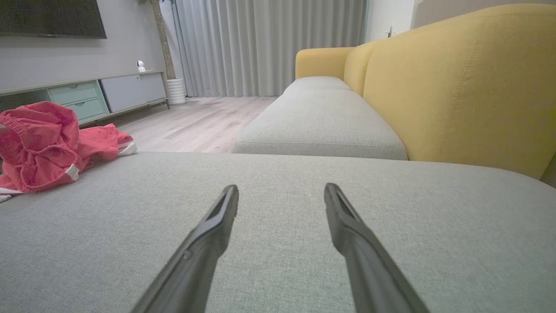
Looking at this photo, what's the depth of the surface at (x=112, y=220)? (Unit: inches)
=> 11 inches
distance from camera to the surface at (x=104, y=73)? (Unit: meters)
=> 2.40 meters
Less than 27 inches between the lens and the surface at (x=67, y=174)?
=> Yes
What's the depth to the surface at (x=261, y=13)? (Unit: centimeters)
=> 324 centimeters
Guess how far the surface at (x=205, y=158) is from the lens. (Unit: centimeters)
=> 47 centimeters
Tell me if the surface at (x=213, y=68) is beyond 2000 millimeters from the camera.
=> Yes
